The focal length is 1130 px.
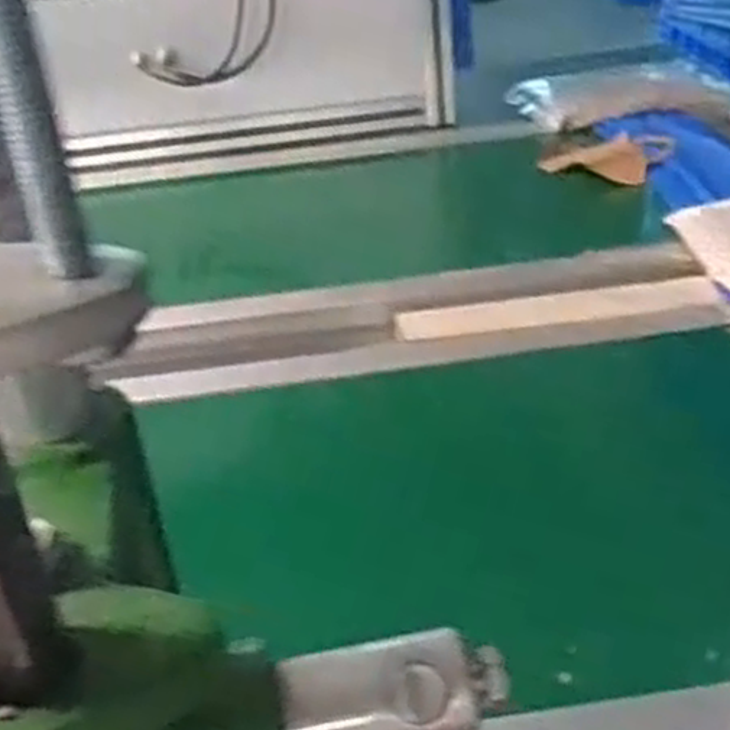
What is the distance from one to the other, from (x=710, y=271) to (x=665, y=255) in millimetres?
84

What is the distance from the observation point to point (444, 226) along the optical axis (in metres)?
1.56

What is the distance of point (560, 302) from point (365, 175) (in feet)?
1.82

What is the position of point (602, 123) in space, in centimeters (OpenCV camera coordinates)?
(30.4, -30.6, 148.4)

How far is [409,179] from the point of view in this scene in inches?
61.59

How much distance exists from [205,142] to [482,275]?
0.41m

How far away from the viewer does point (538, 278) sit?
44.74 inches

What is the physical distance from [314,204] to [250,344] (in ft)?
1.45

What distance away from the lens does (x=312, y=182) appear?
148.8cm

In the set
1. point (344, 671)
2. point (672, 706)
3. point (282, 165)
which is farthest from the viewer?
point (282, 165)

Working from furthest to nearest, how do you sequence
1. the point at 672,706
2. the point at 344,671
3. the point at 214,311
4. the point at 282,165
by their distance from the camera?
the point at 282,165
the point at 214,311
the point at 672,706
the point at 344,671

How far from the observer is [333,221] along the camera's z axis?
1.52 m

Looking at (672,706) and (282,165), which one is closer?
(672,706)

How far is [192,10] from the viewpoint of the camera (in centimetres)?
149.0

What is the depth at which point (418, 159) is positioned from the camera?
1.56 meters

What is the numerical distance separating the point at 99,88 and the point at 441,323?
630 mm

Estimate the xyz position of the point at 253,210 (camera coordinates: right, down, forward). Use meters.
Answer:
(-0.137, -0.189, 1.446)

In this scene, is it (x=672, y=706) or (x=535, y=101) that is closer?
(x=672, y=706)

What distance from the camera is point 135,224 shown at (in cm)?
131.4

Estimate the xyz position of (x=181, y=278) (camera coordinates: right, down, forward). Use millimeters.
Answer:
(-220, -102, 1392)

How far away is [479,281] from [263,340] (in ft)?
0.73

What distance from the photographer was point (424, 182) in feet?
5.16
